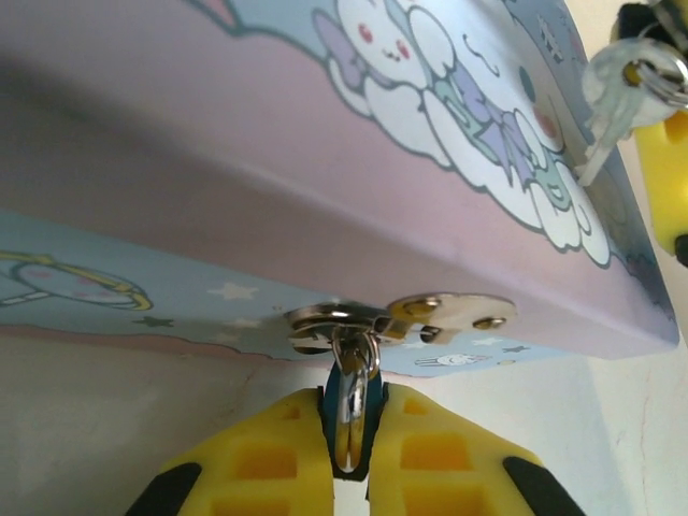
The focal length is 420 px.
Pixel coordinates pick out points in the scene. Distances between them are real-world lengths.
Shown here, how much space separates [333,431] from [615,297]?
0.180 ft

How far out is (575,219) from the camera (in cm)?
7.2

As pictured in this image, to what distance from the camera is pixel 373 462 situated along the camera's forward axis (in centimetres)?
6.2

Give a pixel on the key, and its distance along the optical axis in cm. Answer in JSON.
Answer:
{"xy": [602, 133], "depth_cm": 7.1}

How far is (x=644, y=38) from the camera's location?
0.197 feet

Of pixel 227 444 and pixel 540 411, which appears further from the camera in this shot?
pixel 540 411

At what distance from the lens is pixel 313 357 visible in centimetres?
10.7

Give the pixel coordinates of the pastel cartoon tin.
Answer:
(216, 129)

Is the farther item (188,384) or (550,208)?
(188,384)

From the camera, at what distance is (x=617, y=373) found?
0.935 ft

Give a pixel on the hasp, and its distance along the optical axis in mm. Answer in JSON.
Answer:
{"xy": [446, 312], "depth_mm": 59}

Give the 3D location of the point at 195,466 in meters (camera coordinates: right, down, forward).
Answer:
(-0.022, 0.031, 0.062)

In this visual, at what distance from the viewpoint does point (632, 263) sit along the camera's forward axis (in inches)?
3.47

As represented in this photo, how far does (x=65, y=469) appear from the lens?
74mm

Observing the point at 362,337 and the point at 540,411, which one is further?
the point at 540,411

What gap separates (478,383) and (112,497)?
0.438 ft

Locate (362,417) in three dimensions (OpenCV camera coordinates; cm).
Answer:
(0.3, 2.8, 7.4)

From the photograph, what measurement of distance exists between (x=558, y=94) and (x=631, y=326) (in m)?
0.050

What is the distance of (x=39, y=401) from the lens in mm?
75

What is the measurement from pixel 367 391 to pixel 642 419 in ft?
0.993

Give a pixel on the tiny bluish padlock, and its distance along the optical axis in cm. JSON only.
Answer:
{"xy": [352, 423], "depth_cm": 7.1}
